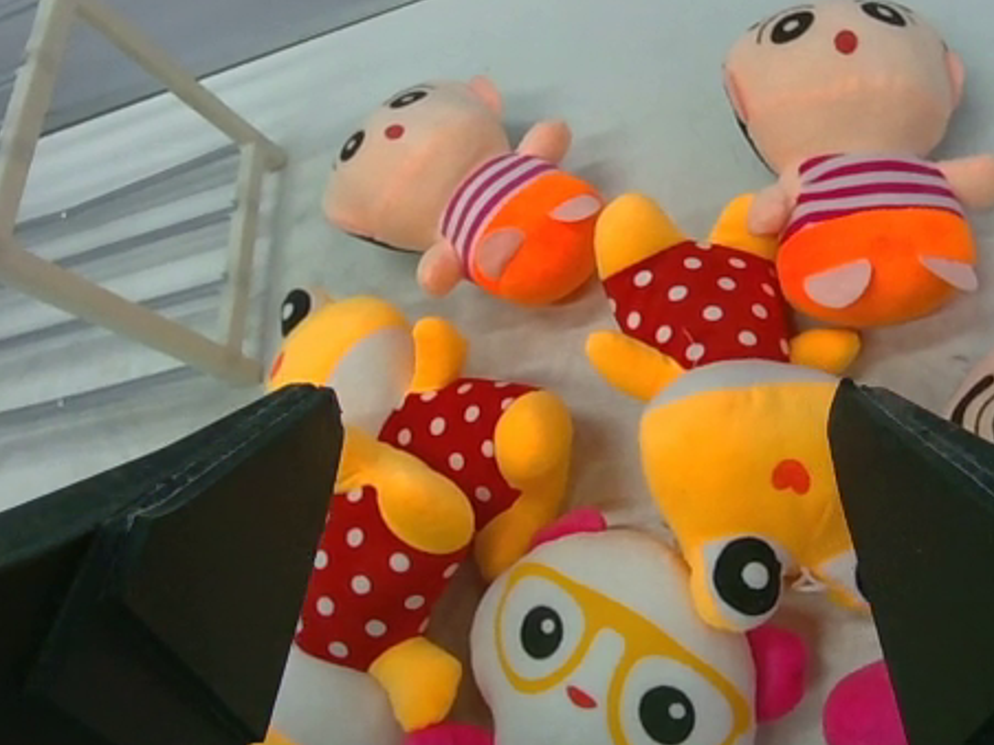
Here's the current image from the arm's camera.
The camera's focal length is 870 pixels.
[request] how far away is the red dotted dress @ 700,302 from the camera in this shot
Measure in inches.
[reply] 15.6 inches
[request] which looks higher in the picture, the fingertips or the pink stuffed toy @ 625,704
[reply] the fingertips
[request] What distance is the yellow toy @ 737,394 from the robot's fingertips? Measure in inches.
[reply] 8.1 inches
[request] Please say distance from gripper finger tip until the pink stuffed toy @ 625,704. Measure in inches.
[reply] 8.5 inches
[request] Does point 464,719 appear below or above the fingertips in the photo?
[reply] below
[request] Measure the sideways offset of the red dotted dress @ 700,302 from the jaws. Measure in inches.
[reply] 2.2 inches to the right
